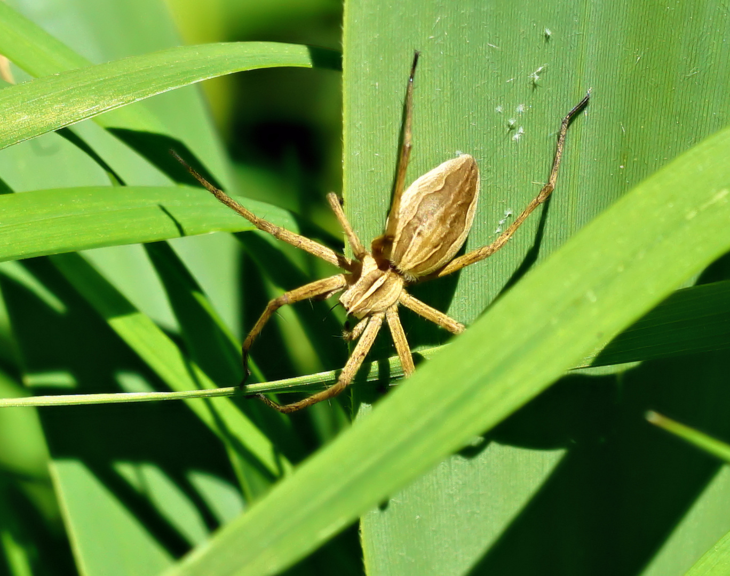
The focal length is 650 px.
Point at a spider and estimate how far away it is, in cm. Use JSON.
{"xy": [394, 253], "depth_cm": 4.5}
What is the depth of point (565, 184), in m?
0.039
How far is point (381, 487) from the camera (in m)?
0.023
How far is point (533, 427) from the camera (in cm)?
3.9
